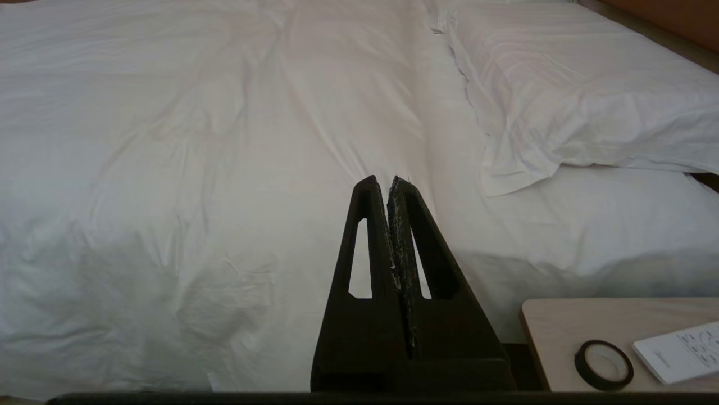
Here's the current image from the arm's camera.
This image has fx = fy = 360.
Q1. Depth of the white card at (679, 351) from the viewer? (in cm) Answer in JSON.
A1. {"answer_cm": 42.4}

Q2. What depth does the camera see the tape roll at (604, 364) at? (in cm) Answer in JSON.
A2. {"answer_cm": 42.1}

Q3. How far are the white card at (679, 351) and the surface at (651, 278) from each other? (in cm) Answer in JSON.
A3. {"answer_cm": 13.0}

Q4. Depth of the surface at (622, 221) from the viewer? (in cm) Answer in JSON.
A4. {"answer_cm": 52.5}

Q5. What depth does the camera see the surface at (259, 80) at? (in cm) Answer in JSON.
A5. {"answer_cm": 68.0}

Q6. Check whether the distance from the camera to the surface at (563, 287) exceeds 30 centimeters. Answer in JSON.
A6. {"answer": true}

